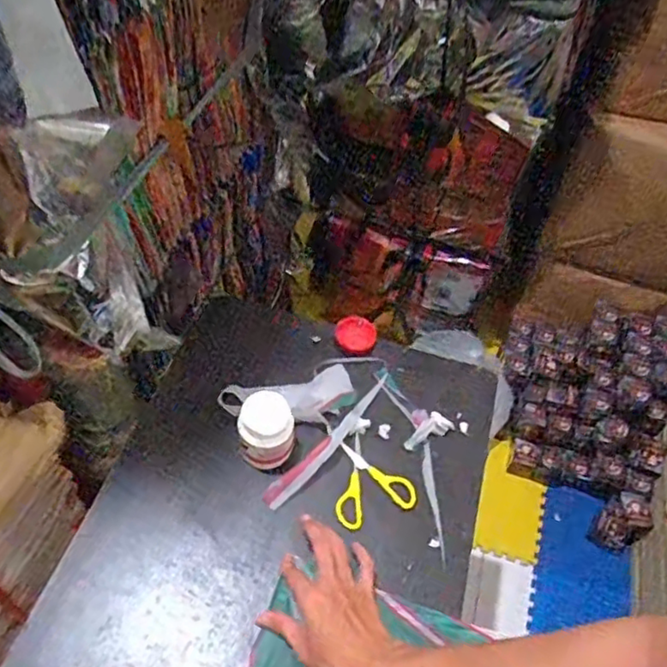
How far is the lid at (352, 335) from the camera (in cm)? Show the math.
Edge pixels: (333, 334), (377, 334)
True size: about 5.7 cm
Apparent size = 377 - 333 = 44 px
Focal length: about 620 px
Depth = focal length * true size / apparent size = 620 * 5.7 / 44 = 80.3 cm
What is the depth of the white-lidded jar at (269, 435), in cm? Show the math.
Edge pixels: (265, 389), (265, 471)
True size: about 8.8 cm
Apparent size = 471 - 389 = 82 px
Depth = focal length * true size / apparent size = 620 * 8.8 / 82 = 66.5 cm
